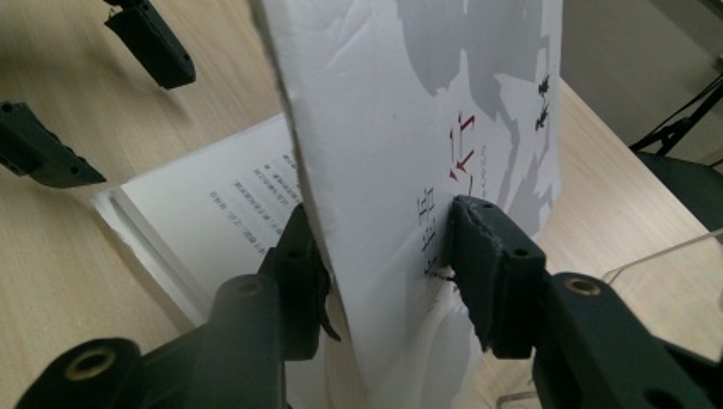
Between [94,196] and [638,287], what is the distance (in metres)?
0.36

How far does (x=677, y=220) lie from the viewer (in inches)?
14.08

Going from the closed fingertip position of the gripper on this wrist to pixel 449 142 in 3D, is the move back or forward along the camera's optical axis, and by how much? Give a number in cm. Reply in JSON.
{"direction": "back", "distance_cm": 1.8}

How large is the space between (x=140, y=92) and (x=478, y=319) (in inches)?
8.31

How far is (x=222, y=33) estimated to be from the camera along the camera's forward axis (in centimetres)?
25.1

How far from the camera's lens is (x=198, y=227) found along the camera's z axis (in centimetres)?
17.8

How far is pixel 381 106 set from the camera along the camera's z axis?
0.07 metres

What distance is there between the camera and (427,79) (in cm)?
8.1

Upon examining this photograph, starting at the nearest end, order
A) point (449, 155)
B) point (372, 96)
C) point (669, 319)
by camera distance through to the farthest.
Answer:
1. point (372, 96)
2. point (449, 155)
3. point (669, 319)

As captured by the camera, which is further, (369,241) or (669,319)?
(669,319)

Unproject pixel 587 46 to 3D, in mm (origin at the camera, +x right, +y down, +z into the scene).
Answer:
(957, -664, 1553)

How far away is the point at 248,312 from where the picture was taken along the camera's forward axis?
6.2 cm

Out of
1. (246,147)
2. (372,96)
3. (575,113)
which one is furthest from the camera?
(575,113)

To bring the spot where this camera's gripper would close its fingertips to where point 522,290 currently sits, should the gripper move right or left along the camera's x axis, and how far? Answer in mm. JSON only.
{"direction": "right", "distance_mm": 23}

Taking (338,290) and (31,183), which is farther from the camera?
(31,183)

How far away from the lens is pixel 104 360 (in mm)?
54

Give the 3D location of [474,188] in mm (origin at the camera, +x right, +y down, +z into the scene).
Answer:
(39, -5, 127)

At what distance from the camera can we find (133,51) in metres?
0.18

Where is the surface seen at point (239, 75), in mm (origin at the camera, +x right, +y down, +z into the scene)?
(-78, -83, 239)

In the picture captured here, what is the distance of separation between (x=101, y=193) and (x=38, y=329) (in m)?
0.06

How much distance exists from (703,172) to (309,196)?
1353mm

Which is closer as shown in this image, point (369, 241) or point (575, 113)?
point (369, 241)

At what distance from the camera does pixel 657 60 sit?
1.44 meters

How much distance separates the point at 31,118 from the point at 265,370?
0.14 metres

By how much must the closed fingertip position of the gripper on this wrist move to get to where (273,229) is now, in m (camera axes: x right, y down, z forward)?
(-0.054, 0.007, 0.080)

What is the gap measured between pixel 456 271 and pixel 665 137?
123.4cm

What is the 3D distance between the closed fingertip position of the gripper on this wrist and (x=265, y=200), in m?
0.10
